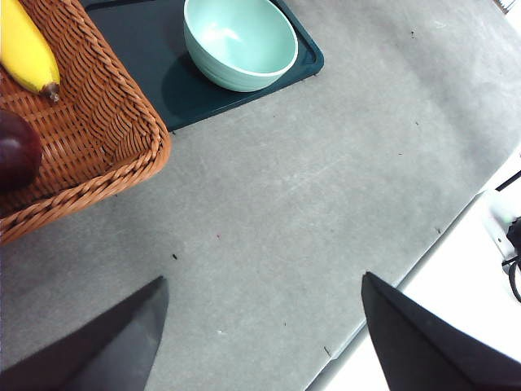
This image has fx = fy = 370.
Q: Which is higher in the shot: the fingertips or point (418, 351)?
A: the fingertips
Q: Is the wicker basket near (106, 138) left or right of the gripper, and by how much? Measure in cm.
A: 13.5 left
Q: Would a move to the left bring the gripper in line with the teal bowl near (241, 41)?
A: yep
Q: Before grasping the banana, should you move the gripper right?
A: nope
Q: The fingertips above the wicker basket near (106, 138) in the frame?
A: nope
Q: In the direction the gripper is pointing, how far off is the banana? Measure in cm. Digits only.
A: 19.0
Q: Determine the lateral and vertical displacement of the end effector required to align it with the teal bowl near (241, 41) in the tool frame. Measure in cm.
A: 3.1 left and 8.9 up
